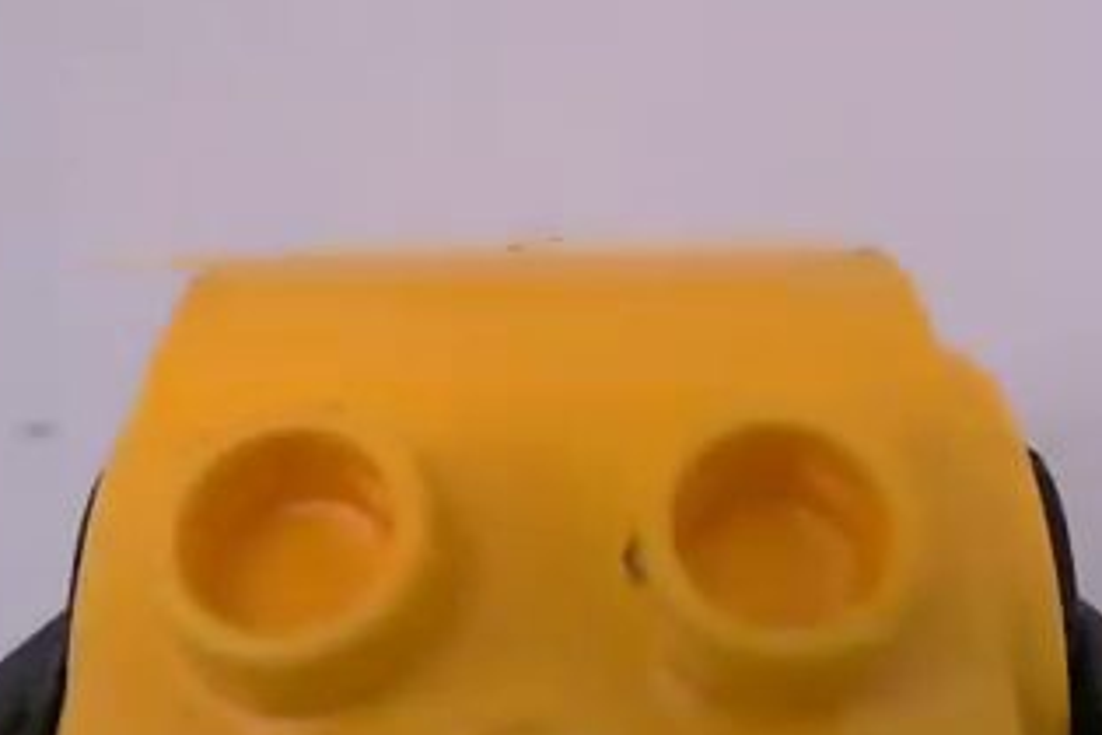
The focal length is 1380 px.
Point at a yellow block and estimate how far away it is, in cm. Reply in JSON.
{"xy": [568, 621], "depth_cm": 6.5}
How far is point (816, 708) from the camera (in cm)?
6.3
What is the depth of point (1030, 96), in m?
0.16
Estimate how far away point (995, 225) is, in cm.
15.2
